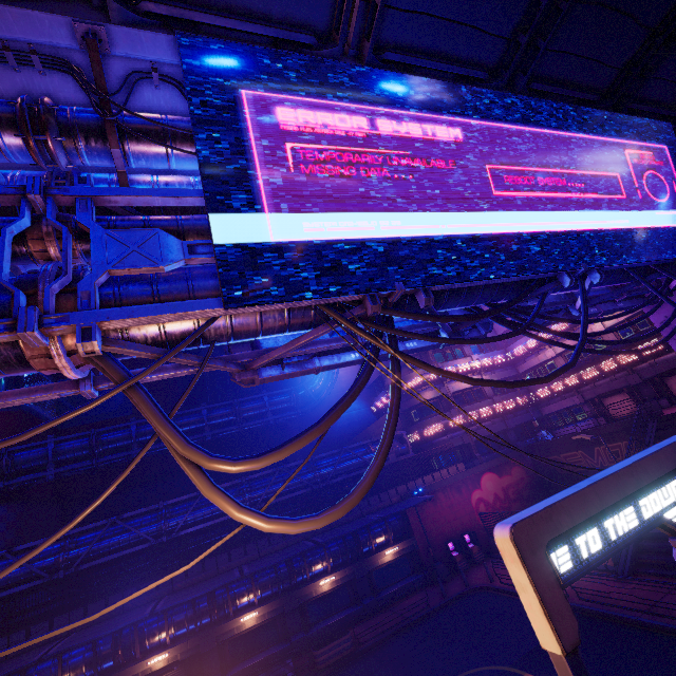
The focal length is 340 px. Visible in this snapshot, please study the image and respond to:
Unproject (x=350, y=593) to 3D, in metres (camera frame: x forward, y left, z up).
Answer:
(23.19, -0.83, -17.50)

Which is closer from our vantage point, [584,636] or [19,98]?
[19,98]

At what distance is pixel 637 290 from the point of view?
11.6 meters

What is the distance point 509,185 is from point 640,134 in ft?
20.3

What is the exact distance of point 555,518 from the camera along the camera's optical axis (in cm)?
346

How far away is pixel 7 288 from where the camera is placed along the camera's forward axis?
414 centimetres

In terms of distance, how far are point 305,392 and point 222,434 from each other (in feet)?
25.7

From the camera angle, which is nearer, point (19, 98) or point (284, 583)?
point (19, 98)

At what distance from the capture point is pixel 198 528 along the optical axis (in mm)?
20875

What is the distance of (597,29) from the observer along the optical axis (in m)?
8.00

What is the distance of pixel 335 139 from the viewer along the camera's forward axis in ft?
19.1

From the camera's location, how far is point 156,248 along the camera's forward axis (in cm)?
486

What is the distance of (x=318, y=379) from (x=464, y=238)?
86.2 feet

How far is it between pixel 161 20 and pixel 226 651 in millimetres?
28094

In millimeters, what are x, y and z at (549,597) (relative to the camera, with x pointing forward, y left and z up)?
(3072, -1925, -2357)

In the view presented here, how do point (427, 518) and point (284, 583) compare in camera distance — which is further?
point (427, 518)

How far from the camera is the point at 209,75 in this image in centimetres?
517

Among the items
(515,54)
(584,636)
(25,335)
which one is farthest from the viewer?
(584,636)

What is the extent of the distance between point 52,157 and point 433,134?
22.2 feet

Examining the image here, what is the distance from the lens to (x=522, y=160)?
7566 mm

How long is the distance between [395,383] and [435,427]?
1075 inches

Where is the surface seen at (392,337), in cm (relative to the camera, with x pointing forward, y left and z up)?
(647, -104, 1)

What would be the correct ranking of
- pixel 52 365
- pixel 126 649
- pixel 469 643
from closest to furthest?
1. pixel 52 365
2. pixel 469 643
3. pixel 126 649
